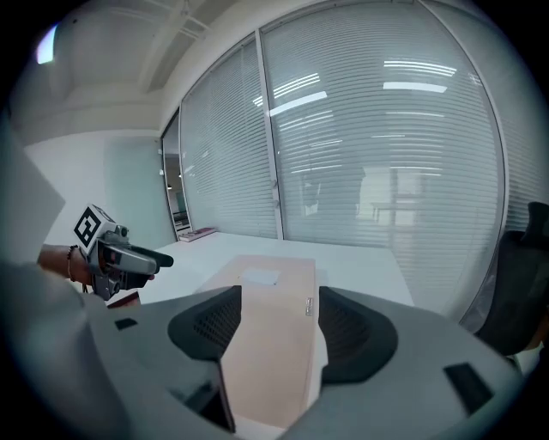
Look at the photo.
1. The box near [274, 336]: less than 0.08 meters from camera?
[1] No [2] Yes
[1]
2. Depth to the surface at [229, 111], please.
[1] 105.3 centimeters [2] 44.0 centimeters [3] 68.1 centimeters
[3]
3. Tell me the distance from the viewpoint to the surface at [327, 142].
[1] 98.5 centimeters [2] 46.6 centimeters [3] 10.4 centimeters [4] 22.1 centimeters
[2]
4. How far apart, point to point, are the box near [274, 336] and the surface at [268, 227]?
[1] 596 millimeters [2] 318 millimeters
[1]
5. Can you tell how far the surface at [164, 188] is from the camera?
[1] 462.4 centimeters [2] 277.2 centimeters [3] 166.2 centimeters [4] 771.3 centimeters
[3]
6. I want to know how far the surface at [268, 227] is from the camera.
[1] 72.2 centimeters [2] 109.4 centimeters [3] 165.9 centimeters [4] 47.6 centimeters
[1]
